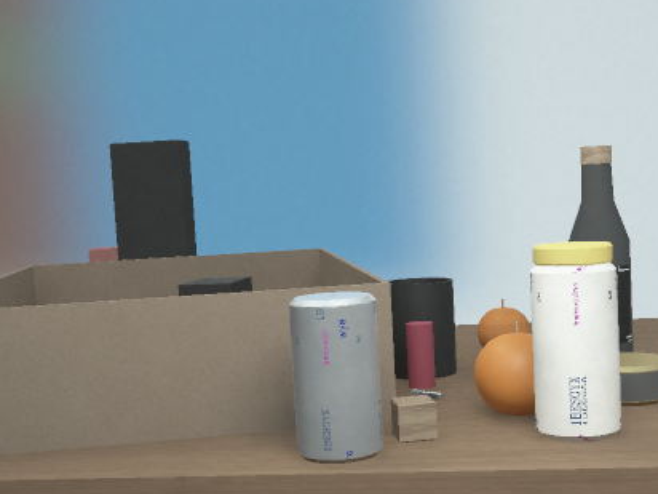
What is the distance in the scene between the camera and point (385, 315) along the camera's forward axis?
90.5 centimetres

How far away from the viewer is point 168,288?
1475 mm

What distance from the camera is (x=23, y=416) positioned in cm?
87.8

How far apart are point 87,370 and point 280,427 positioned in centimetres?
16.7

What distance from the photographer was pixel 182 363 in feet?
2.92

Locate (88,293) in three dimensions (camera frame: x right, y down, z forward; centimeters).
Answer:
(-32.8, 6.4, 146.4)

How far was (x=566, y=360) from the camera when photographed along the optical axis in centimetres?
78.6

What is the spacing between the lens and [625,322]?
100.4 cm

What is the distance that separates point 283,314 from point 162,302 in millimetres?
101

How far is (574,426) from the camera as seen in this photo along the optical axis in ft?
2.58

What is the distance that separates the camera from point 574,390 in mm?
785

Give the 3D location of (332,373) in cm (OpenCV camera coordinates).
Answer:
(0.3, 9.2, 77.0)

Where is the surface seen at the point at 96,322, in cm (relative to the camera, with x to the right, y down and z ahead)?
(-19.1, 6.2, 88.0)

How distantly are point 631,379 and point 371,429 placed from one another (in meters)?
0.26

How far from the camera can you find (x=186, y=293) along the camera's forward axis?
1.35 m
